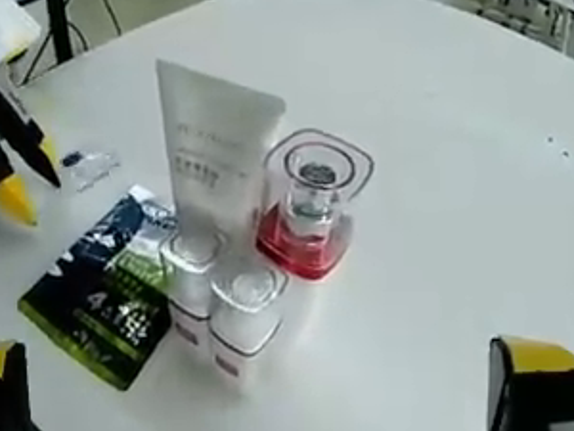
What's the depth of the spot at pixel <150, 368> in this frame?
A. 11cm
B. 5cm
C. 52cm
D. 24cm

D

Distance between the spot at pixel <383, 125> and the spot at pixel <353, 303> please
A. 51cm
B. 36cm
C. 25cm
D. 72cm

C

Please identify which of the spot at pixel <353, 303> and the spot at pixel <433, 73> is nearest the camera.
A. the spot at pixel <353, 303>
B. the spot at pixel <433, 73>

A

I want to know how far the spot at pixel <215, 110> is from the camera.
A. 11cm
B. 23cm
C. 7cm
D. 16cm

D

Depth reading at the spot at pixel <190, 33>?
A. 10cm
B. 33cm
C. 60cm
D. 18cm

C

